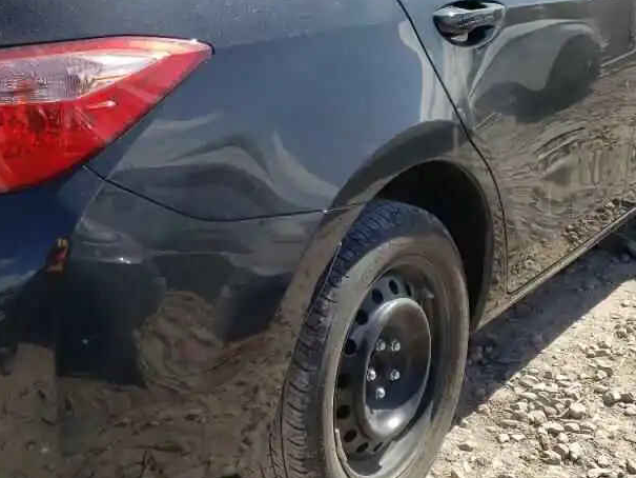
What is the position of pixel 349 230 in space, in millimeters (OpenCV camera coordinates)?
(60, -18, 2082)

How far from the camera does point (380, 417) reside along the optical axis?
238cm

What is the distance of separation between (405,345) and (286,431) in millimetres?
448

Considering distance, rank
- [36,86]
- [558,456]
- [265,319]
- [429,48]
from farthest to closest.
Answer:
1. [558,456]
2. [429,48]
3. [265,319]
4. [36,86]

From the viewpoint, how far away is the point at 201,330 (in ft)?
5.87

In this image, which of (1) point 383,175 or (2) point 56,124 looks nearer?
(2) point 56,124

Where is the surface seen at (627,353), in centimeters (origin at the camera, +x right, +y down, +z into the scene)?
(93, 34, 335)

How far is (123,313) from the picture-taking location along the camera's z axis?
1673 millimetres

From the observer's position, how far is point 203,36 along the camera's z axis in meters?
1.77

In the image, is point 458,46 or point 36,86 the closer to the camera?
point 36,86

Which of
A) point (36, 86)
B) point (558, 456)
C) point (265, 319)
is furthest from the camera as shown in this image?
point (558, 456)

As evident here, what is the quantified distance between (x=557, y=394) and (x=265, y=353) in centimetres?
142

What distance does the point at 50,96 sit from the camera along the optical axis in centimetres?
159

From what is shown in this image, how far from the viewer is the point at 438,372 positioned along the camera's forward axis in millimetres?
2535

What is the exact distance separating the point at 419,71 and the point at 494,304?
2.57 feet

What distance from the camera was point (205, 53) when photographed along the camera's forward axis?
1.76 m

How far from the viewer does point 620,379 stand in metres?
3.19

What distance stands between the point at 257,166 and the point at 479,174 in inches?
30.8

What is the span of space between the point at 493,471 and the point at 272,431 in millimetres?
856

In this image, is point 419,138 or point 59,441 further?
point 419,138

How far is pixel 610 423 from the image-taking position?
9.68 ft

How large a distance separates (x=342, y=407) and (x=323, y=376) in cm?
20

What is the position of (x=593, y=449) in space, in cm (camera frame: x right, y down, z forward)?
(69, 53, 282)
